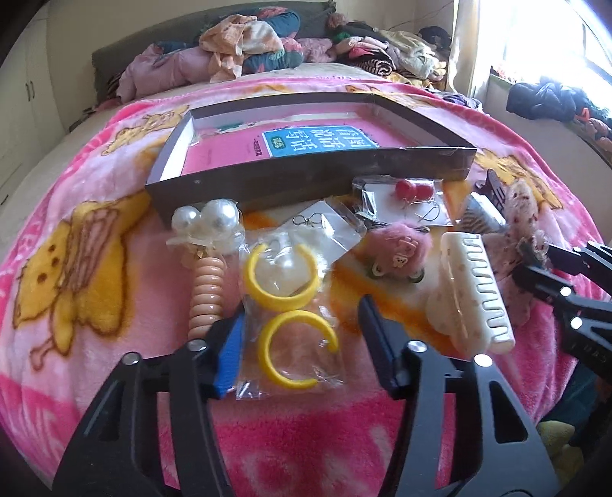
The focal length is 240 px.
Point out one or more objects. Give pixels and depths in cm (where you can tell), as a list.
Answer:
- pearl spiral hair tie [207, 291]
- shallow dark box [306, 171]: 15.4 cm
- pink fuzzy clip [397, 251]: 12.2 cm

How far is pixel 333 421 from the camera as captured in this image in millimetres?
85

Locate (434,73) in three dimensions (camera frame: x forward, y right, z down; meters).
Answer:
(1.199, 0.951, -1.249)

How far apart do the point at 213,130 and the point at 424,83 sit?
173.3 centimetres

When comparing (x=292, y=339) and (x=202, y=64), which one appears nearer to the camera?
(x=292, y=339)

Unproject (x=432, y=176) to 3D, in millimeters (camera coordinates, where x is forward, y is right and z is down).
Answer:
(192, 119, -63)

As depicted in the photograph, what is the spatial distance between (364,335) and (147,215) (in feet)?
0.613

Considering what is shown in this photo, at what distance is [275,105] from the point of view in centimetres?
30.9

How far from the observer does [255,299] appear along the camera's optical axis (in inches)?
3.97

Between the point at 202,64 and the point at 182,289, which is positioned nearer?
the point at 182,289

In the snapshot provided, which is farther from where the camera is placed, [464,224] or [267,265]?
[464,224]

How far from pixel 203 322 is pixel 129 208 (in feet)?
0.504

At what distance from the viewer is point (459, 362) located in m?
0.068

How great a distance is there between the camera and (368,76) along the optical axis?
2.657 feet

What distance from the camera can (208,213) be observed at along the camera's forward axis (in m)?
0.123

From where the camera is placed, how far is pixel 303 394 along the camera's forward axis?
3.71 inches

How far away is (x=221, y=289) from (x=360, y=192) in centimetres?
11.3

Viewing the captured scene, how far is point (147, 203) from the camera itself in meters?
0.179
